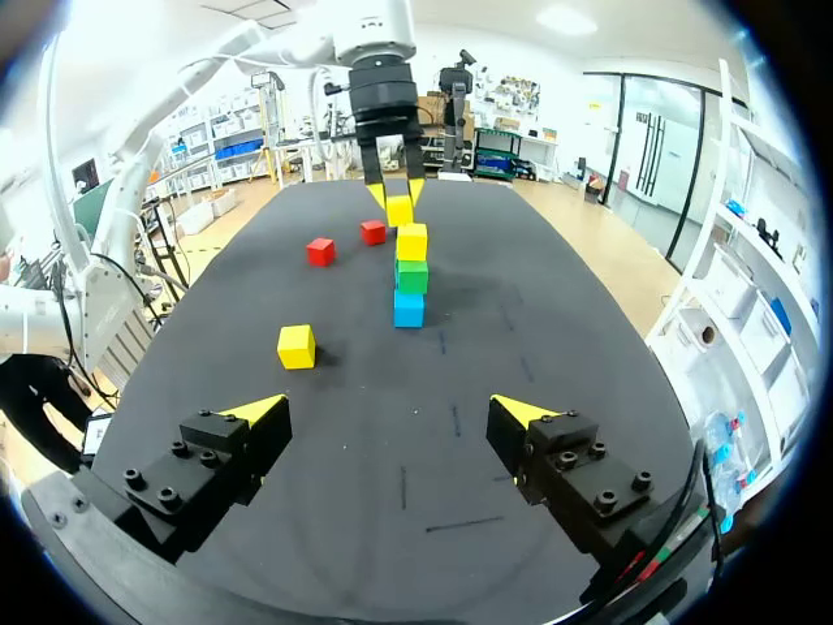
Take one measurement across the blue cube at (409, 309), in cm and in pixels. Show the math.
Real size ~ 3.5 cm
Endpoints: (409, 294), (409, 327)
Apparent size = 327 - 294 = 33 px
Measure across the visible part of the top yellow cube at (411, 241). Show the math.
Real size ~ 3.7 cm
Endpoints: (411, 224), (411, 259)
Apparent size = 259 - 224 = 35 px
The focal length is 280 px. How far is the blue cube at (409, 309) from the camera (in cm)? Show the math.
Distance from the camera = focal length * real size / apparent size = 280 * 3.5 / 33 = 29.7 cm
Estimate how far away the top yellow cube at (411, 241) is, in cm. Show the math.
Distance from the camera = focal length * real size / apparent size = 280 * 3.7 / 35 = 29.6 cm
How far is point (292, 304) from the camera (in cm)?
32.6
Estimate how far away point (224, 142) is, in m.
3.399
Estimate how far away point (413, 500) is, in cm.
16.2
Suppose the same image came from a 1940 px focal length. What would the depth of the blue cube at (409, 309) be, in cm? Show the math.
Distance from the camera = focal length * real size / apparent size = 1940 * 3.5 / 33 = 205.8 cm
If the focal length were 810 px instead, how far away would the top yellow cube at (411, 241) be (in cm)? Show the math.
Distance from the camera = focal length * real size / apparent size = 810 * 3.7 / 35 = 85.6 cm
